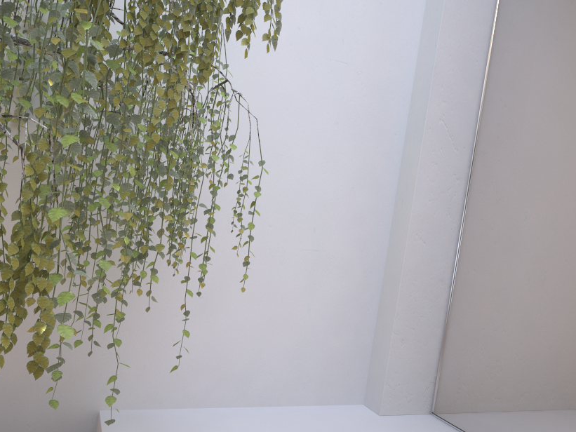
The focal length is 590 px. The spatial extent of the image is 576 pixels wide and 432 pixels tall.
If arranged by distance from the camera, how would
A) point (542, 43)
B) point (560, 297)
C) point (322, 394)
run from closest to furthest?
point (560, 297)
point (542, 43)
point (322, 394)

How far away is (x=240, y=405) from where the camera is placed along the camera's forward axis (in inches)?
107

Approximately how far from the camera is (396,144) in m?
2.93

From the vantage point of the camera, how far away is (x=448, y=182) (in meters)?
2.81

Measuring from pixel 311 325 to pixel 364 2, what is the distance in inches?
60.2

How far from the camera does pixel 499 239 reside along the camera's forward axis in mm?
2527

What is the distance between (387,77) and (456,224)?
788mm

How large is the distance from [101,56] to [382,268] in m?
1.77

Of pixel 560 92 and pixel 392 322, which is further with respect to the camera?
pixel 392 322

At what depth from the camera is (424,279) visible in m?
2.79

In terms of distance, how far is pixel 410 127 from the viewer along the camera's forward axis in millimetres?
2902

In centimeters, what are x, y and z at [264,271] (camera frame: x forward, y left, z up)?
(275, 10, -25)

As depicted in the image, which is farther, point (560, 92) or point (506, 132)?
point (506, 132)

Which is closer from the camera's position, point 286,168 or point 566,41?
point 566,41

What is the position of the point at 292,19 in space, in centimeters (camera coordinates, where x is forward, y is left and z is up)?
(277, -1, 86)

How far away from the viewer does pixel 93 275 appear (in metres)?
2.55

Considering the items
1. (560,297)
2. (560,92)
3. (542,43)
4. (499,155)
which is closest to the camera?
(560,297)

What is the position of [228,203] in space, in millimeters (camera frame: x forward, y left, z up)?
(2701, 249, 48)

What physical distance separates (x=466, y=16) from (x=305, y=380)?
1.89 m

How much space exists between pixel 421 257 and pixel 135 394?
135 centimetres

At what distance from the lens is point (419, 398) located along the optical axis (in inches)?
110

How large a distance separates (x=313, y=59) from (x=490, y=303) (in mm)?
1367

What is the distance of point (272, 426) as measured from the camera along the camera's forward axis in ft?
8.17
